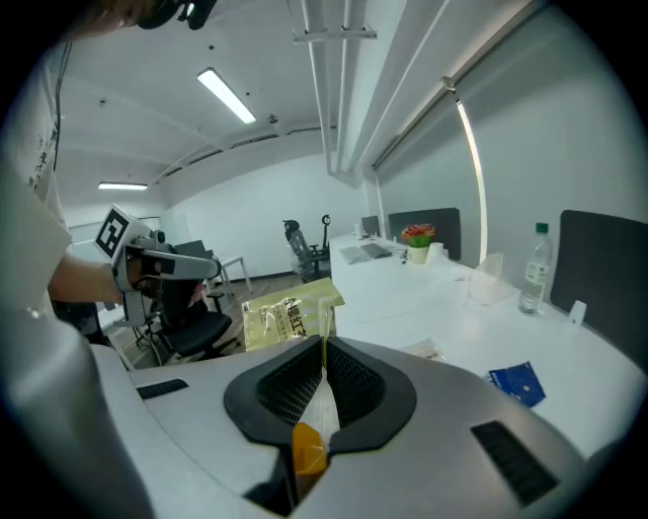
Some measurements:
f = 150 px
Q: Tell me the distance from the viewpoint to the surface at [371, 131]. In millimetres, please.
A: Looks like 1369 millimetres.
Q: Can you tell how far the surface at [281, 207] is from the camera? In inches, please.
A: Maybe 120.6 inches.
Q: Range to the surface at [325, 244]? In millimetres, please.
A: About 2681 millimetres from the camera.
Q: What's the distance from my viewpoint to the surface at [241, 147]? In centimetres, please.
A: Its depth is about 276.2 centimetres.
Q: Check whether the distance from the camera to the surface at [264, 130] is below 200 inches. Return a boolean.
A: True
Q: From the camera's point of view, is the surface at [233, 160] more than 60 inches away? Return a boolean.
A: True
